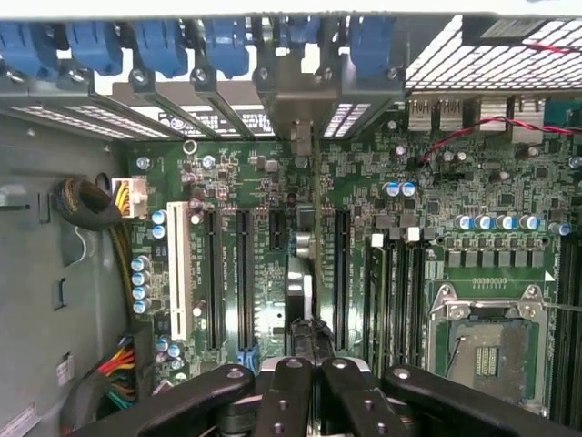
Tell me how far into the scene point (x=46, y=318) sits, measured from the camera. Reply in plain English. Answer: The z-distance from the camera to point (x=46, y=318) is 16.5 cm.
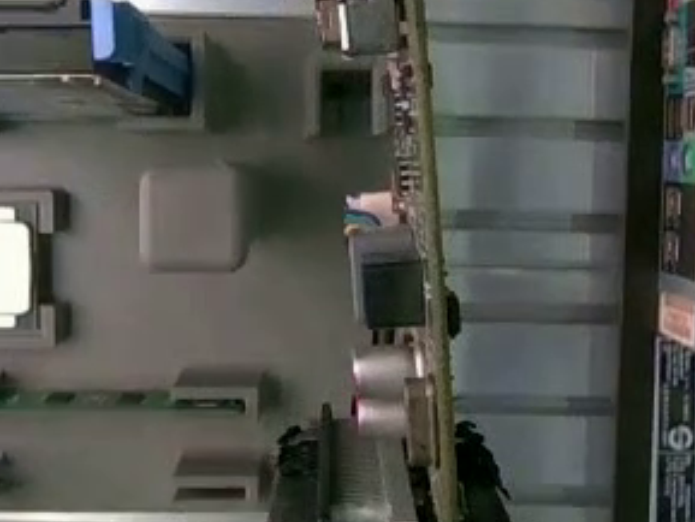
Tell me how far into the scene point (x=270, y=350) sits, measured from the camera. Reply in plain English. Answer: The z-distance from the camera to point (x=270, y=350) is 40.6 cm.
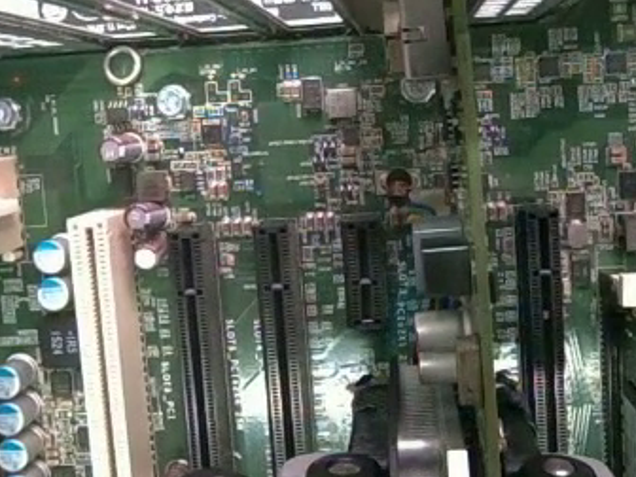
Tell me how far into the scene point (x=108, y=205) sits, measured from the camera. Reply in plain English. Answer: The z-distance from the camera to point (x=108, y=205) is 18.5 cm.
